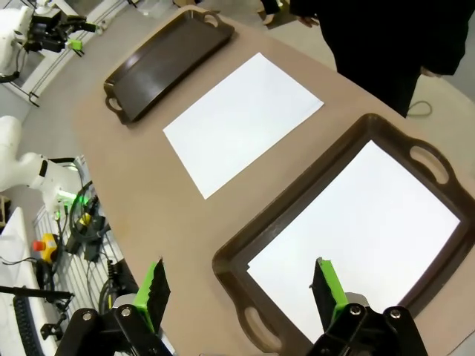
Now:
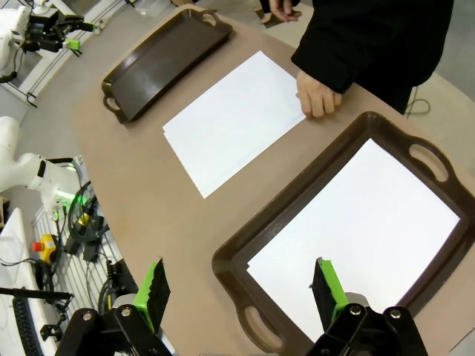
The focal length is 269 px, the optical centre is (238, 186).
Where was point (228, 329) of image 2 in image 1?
[228, 330]
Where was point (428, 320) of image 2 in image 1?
[428, 322]
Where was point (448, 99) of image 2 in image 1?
[450, 101]
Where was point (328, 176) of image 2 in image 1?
[329, 178]
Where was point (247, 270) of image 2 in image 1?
[247, 271]
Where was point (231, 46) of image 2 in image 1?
[233, 47]
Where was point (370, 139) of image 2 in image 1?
[371, 141]
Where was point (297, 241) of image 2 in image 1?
[298, 242]
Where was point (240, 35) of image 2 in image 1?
[242, 37]
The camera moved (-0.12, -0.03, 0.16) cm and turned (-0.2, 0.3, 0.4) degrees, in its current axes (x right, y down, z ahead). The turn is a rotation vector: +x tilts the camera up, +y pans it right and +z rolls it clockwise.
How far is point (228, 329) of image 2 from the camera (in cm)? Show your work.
Same point in image 1: (228, 330)
Lens distortion: too large to triangulate
Depth by eye ≈ 40.3 cm
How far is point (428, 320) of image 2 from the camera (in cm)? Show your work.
Same point in image 1: (428, 322)
Lens distortion: too large to triangulate
Depth by eye ≈ 29.5 cm
